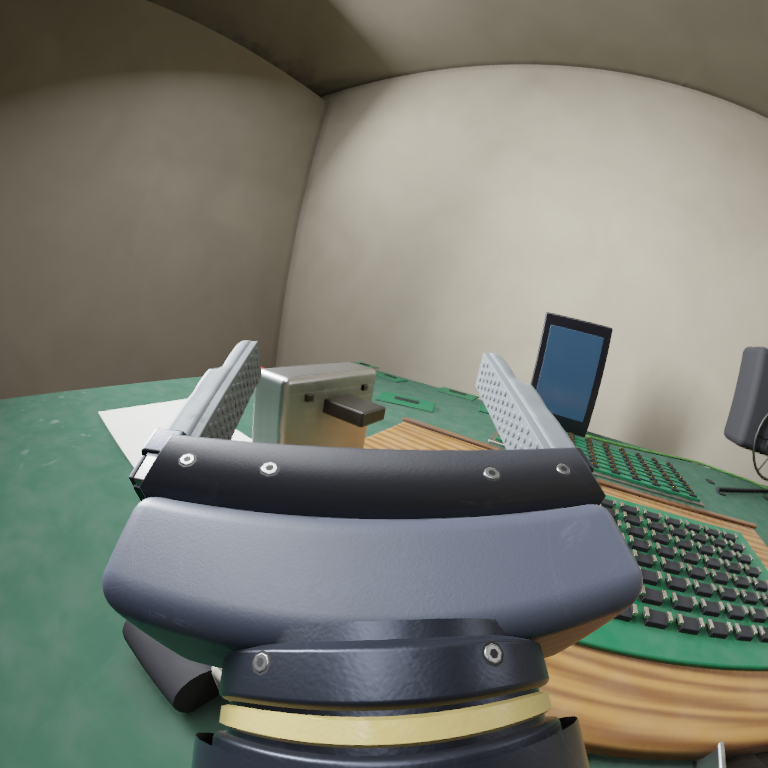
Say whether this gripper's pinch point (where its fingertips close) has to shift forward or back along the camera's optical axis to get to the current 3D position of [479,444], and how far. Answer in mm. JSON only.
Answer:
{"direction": "forward", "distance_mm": 479}

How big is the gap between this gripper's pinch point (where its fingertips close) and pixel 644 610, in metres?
0.340

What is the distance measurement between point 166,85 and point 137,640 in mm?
1998

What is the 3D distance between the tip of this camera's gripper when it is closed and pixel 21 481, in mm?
511

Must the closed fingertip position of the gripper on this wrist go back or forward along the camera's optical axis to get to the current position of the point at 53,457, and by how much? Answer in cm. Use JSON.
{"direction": "forward", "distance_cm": 15.9}

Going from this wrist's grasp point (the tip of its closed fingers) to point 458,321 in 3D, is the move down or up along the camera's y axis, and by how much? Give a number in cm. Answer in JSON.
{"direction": "up", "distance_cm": 28.3}

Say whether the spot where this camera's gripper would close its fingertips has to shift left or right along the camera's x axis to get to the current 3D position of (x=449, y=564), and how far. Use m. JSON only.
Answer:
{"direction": "right", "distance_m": 0.018}

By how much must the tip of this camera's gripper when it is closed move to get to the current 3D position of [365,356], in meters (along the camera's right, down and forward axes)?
(-0.094, -0.139, 1.642)

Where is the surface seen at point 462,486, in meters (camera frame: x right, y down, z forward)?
(0.017, 0.022, 0.069)

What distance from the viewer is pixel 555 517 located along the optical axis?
61mm

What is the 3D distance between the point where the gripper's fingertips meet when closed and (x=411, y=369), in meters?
1.518

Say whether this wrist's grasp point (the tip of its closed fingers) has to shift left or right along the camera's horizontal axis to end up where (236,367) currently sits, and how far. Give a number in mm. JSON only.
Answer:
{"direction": "left", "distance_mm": 55}

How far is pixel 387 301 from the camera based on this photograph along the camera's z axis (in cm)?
170.4

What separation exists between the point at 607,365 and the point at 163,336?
2.085m

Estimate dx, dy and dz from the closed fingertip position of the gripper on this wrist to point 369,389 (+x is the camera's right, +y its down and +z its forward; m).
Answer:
(-0.014, 0.018, 0.309)

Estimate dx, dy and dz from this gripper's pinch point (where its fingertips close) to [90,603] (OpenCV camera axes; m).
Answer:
(-0.250, 0.202, 0.001)

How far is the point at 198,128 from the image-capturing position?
1.165 metres

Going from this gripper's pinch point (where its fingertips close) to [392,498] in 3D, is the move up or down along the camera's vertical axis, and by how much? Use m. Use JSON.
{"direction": "down", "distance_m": 0.033}

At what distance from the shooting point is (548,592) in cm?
4.6

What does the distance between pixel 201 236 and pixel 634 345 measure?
211.8cm
